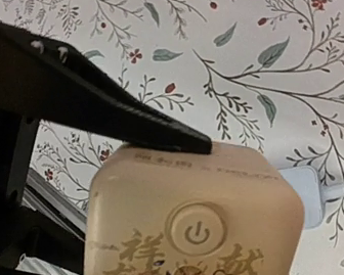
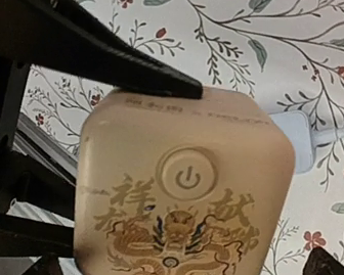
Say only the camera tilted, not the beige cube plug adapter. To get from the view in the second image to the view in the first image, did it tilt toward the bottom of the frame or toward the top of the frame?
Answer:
toward the top of the frame
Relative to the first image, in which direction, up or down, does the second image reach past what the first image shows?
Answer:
down
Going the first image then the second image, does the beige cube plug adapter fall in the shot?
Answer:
no
